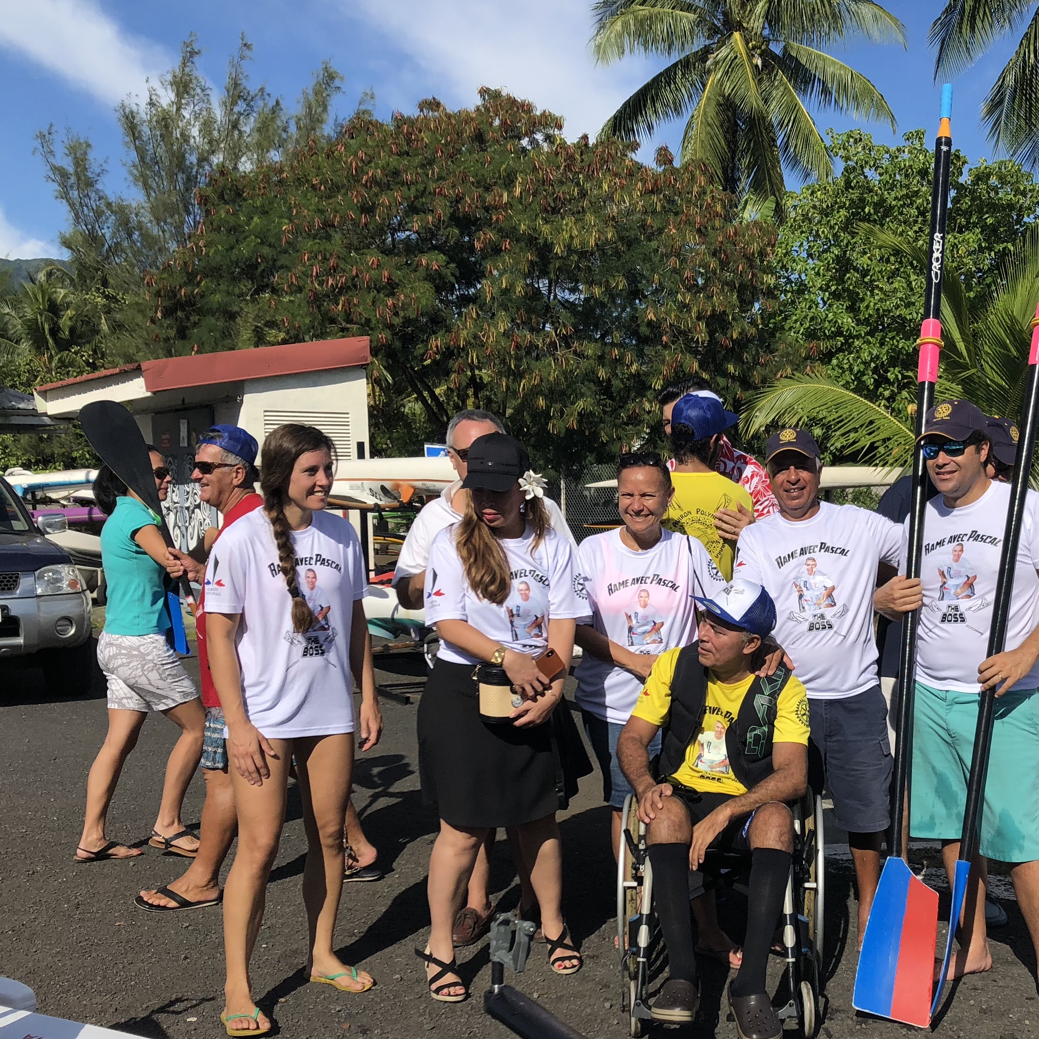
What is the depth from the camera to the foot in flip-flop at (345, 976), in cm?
438.2
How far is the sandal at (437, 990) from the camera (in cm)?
440.9
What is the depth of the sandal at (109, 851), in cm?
589.6
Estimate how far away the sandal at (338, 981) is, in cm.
438.4
